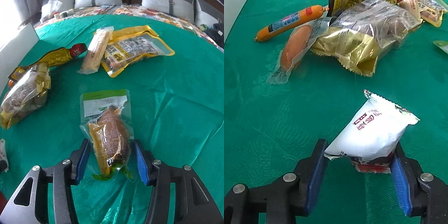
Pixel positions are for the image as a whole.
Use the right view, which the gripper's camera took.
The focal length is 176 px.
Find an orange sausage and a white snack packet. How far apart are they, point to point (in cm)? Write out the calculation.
Orange sausage: at (290, 23), depth ≈ 17.5 cm
White snack packet: at (372, 131), depth ≈ 9.6 cm
Gap across the image ≈ 13.4 cm
Depth gap = 17.5 − 9.6 = 7.9 cm
Distance = √(gap across the image² + depth gap²) = √(13.4² + 7.9²) = 15.6 cm
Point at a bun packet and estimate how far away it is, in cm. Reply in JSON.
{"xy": [372, 29], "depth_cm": 14.9}
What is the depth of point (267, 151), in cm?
12.1
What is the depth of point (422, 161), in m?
0.138
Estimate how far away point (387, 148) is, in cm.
9.3
